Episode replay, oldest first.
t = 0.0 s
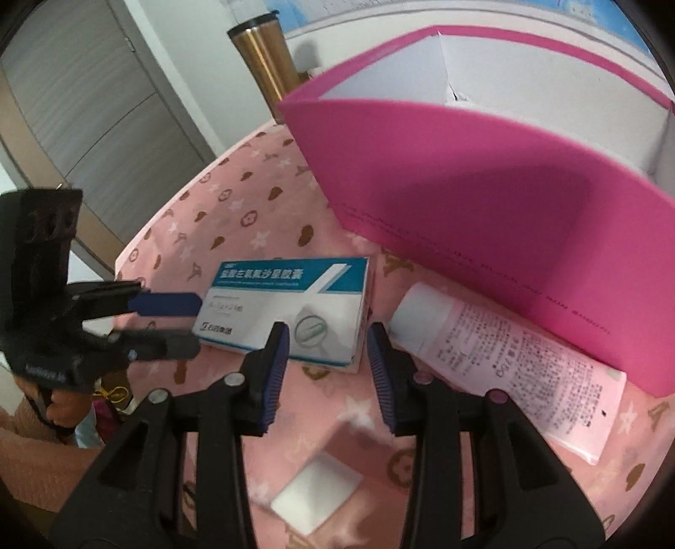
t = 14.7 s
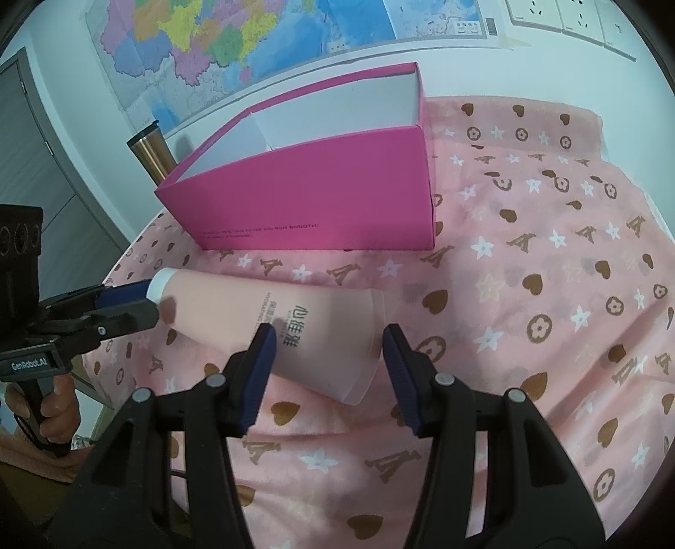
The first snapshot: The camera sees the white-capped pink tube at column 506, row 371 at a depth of 8.2 centimetres.
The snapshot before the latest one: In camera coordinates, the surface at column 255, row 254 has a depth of 21.1 centimetres.
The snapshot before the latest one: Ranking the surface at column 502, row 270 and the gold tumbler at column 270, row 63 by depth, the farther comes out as the gold tumbler at column 270, row 63.
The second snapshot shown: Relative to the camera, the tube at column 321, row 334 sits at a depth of 12.1 centimetres.
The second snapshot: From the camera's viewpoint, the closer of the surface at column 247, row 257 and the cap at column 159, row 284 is the cap at column 159, row 284.
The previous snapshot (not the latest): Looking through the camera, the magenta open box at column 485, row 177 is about 7.1 centimetres away.
